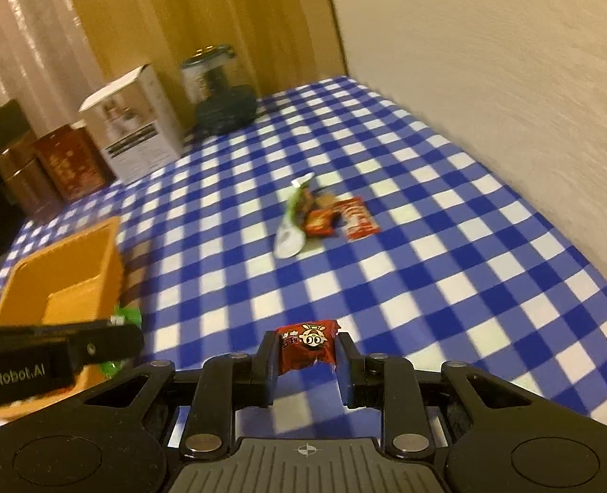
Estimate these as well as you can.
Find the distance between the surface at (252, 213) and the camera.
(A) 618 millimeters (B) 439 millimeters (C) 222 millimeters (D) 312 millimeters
B
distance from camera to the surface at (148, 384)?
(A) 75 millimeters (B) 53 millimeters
A
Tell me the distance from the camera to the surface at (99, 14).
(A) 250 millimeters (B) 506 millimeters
B
